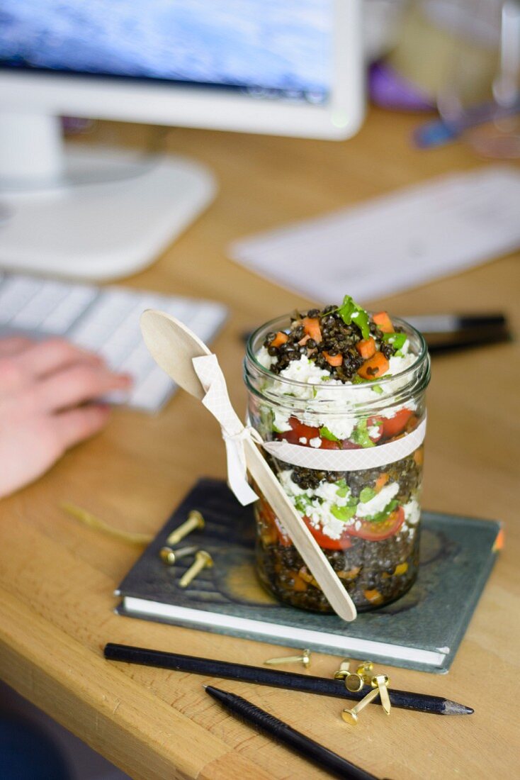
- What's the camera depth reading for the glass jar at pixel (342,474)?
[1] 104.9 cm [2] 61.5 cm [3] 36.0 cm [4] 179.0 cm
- 2
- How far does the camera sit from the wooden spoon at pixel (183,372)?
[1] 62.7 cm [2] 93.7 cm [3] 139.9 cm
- 1
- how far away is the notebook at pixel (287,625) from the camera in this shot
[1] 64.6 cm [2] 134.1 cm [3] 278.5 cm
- 1
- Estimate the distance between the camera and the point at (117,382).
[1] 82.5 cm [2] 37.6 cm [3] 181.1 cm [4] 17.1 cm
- 1
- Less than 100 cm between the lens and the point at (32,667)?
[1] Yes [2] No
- 1
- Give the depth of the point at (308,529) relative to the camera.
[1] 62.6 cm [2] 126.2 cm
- 1
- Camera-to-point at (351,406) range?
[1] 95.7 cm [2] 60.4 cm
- 2
